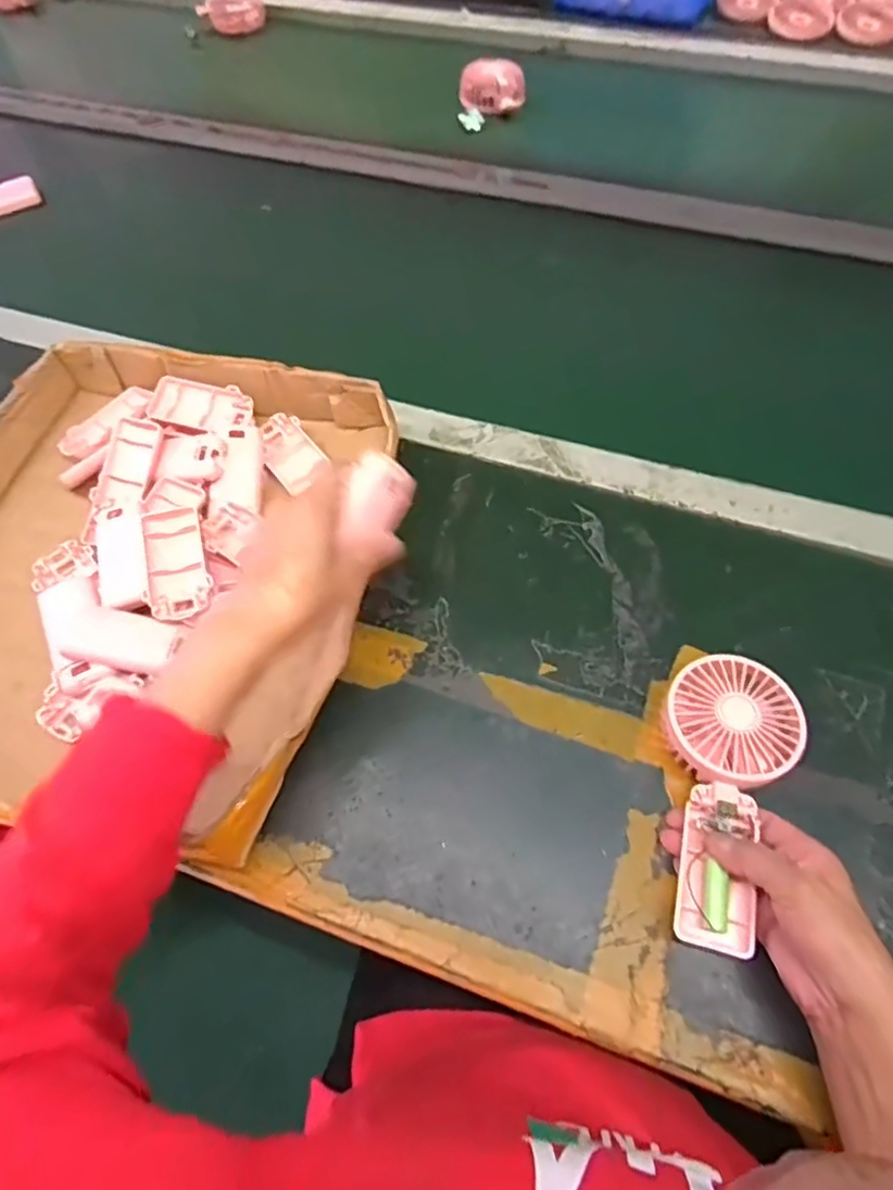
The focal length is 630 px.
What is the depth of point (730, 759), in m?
0.402
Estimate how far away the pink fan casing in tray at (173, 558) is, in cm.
50.9
